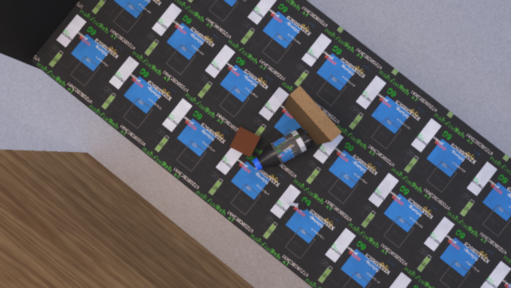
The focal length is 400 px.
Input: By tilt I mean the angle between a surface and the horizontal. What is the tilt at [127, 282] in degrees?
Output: 90
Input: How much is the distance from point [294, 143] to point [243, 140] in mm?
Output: 123
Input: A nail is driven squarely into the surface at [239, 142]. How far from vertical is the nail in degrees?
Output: 0
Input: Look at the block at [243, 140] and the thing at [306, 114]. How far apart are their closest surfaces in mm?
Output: 94
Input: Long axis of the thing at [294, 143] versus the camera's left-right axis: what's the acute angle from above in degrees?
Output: 29
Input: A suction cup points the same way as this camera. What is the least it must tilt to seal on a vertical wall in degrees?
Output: 88
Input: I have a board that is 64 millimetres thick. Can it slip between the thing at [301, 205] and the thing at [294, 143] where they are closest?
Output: yep
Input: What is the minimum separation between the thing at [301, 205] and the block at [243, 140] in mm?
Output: 145
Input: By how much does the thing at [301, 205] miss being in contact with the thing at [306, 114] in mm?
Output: 145
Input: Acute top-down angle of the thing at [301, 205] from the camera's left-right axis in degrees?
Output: 11
